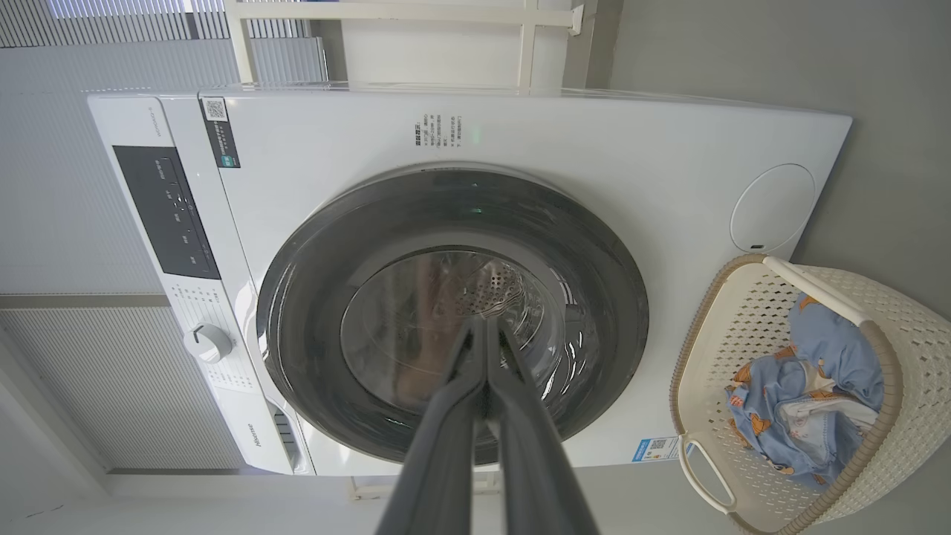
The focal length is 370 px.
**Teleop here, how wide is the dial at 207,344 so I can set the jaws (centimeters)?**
roughly 5.3 cm

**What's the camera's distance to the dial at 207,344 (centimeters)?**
The camera is 45.4 cm from the dial at 207,344.

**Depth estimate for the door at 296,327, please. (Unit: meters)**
Estimated at 0.409 m.

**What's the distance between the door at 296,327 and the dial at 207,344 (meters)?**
About 0.149 m.

